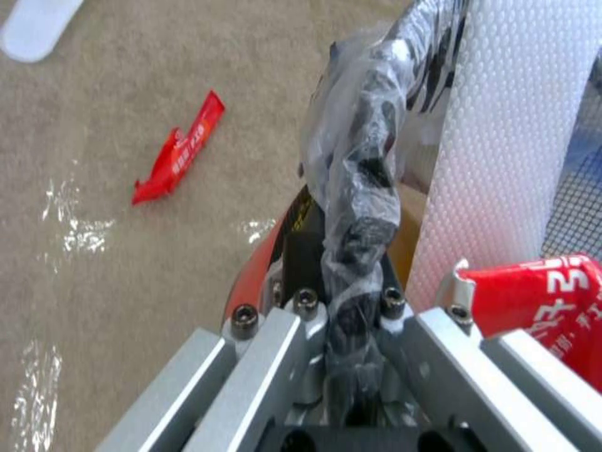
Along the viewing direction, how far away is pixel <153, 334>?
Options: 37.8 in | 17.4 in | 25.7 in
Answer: 17.4 in
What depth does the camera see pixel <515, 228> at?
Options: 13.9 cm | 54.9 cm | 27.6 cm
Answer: 13.9 cm
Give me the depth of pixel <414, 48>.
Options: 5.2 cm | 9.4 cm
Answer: 9.4 cm
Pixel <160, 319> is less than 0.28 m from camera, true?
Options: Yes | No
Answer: No
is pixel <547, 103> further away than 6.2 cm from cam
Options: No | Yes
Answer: Yes
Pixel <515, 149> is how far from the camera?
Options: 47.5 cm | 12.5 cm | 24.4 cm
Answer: 12.5 cm
